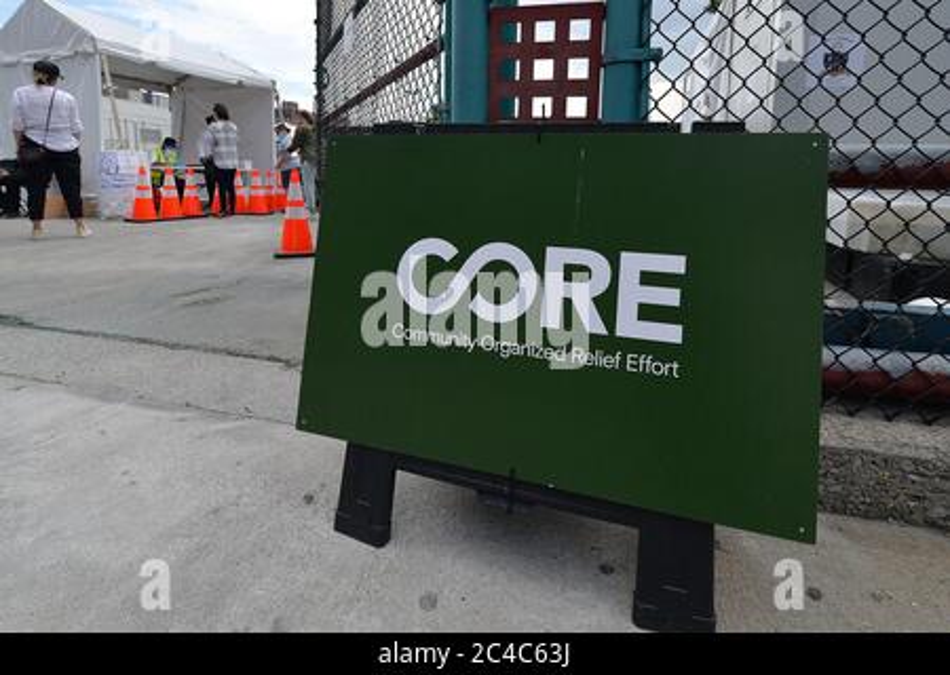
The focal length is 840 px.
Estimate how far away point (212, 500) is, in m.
2.107
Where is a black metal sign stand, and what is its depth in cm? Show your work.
Pixel: (657, 551)
Endpoints: (345, 471), (712, 581)
Span in pixels = √((712 − 345)² + (581 − 471)²) = 383 px
True span ≈ 76.5 cm
Depth = focal length × true span ÷ span in pixels = 840 × 76.5 ÷ 383 = 167.8 cm
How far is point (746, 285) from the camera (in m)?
1.622
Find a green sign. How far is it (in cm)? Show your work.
Pixel: (583, 315)
Endpoints: (317, 268), (820, 357)
Span in pixels = √((820 − 317)² + (357 − 268)²) = 511 px
True span ≈ 104.7 cm
Depth = focal length × true span ÷ span in pixels = 840 × 104.7 ÷ 511 = 172.1 cm
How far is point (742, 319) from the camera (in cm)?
161.8
